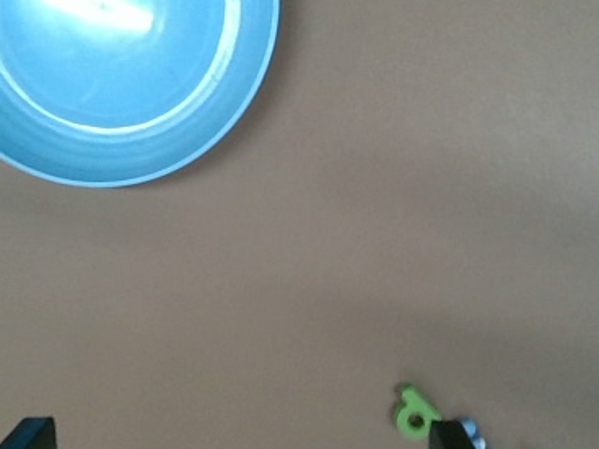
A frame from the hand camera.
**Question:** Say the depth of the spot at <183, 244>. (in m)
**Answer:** It's 0.380 m away.

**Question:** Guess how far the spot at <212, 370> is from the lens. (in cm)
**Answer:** About 39.7 cm.

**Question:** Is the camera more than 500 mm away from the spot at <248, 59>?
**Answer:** No.

